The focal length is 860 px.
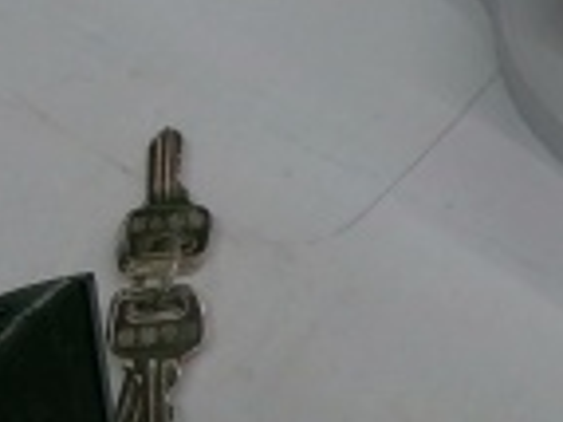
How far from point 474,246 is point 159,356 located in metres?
0.089

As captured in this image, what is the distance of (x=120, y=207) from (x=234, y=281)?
4.6cm

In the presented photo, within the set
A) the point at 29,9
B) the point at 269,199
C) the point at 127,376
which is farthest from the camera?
the point at 29,9

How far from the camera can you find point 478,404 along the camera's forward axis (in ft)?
0.667

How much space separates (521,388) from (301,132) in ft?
0.356

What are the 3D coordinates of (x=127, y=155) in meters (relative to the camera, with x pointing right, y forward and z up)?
(-0.045, 0.275, 0.016)

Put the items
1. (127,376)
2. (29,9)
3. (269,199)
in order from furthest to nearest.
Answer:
(29,9)
(269,199)
(127,376)

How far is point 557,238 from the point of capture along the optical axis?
22.9cm

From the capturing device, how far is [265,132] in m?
0.273

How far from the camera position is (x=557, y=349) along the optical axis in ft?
0.684

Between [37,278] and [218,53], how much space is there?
9.8 cm

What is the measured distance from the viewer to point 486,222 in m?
0.237

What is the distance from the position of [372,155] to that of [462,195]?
0.031m

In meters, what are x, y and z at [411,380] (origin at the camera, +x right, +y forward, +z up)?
(0.033, 0.211, -0.042)

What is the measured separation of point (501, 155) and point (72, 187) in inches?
5.07

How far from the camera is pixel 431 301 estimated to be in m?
0.224

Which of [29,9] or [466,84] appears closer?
[466,84]

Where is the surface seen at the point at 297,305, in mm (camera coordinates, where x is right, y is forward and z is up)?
(5, 230, -25)

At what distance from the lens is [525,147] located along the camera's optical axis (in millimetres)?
251

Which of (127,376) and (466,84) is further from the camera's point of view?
(466,84)

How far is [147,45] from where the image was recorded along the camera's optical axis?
0.306 metres

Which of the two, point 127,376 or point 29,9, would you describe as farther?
point 29,9

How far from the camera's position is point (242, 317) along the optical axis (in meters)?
0.231
